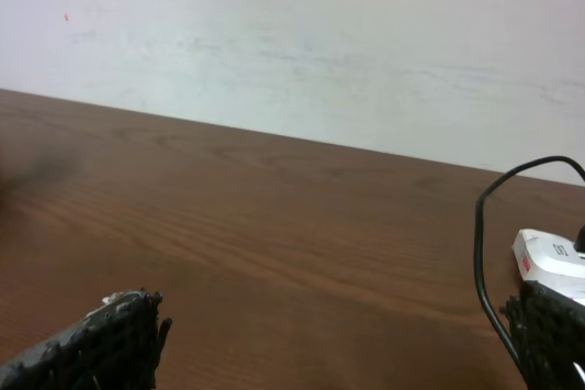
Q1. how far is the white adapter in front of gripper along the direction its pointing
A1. 18.0 cm

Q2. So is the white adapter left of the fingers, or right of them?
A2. right

